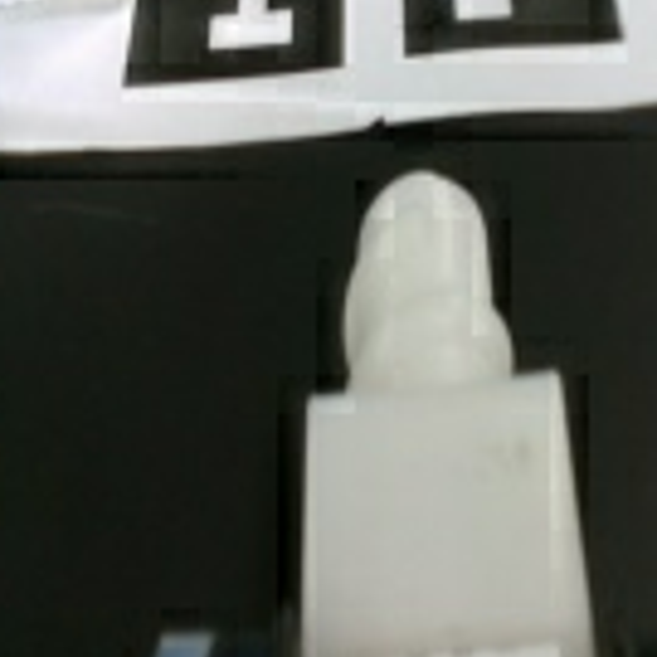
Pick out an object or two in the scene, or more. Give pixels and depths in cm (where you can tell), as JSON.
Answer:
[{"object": "leg", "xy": [440, 484]}, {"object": "marker board", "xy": [289, 70], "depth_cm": 16.8}]

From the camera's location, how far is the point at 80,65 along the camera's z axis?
0.573 ft

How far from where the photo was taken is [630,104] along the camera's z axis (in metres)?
0.15

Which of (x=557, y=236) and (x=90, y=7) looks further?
(x=90, y=7)

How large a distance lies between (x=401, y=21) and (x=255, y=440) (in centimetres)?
6.7

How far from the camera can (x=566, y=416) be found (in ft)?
0.43

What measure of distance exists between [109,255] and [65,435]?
0.02 meters

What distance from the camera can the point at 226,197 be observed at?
157 mm

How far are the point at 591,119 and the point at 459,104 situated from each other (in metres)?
0.03

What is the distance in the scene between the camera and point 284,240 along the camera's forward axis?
0.497 ft

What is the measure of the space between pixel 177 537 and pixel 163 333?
25 millimetres

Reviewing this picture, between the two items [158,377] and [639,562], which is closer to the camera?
[639,562]

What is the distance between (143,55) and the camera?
17.4 centimetres

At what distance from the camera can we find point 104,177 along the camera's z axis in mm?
162

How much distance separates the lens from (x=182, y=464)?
13.6 cm

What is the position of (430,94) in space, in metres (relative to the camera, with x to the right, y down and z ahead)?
(0.022, -0.028, 0.161)

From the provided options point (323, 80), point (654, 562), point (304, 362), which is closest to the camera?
point (654, 562)

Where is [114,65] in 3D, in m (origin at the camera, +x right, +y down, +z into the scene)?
(-0.047, -0.033, 0.174)
